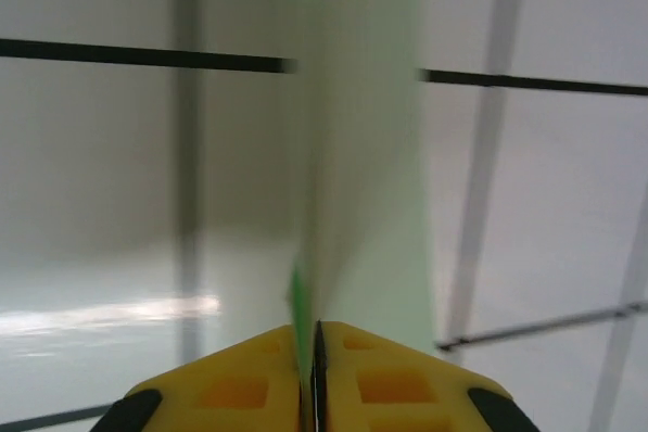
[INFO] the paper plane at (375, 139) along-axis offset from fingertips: 5.8 centimeters
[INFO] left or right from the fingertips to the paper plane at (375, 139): Right
